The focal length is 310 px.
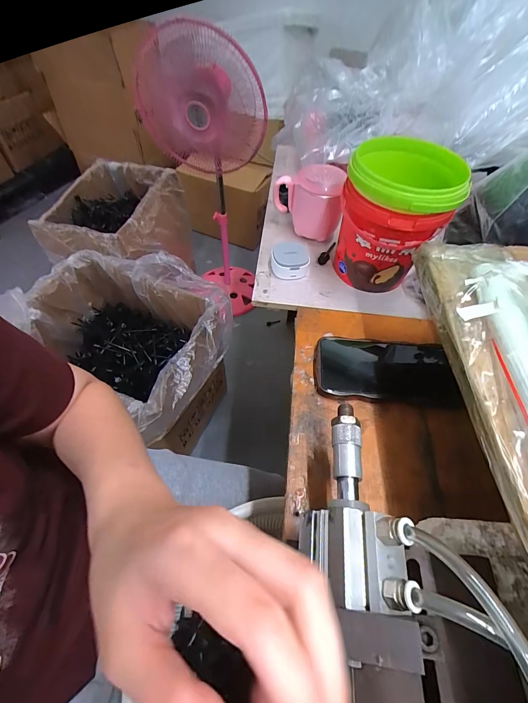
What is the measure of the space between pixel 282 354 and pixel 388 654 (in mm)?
1085

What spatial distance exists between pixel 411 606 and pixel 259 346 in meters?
1.107

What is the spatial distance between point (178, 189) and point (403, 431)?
1196 mm

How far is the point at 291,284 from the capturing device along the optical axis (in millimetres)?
465

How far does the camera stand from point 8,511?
8.44 inches

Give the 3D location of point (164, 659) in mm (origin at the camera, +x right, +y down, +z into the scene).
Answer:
(-38, 116, 118)

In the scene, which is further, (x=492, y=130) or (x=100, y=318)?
(x=100, y=318)

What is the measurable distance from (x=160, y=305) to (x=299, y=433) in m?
0.665

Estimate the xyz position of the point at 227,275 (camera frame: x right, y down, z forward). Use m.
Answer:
(-0.171, -0.354, 1.453)

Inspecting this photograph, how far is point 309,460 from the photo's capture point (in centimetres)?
31.2

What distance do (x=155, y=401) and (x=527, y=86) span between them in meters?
0.719

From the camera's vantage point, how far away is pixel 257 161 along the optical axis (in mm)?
1332

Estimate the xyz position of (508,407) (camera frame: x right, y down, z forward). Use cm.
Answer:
(15.5, 3.6, 19.9)

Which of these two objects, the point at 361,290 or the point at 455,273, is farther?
the point at 361,290

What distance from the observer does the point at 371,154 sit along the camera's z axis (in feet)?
1.276

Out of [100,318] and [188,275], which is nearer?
[188,275]

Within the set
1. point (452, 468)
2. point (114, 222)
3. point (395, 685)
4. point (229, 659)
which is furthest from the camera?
point (114, 222)

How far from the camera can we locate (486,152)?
0.409m

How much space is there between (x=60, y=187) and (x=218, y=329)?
5.793 ft

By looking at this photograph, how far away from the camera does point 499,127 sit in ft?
1.298

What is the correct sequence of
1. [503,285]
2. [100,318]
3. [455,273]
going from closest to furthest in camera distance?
1. [503,285]
2. [455,273]
3. [100,318]

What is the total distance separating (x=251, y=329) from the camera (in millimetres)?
1329

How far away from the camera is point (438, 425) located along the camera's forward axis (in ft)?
1.102
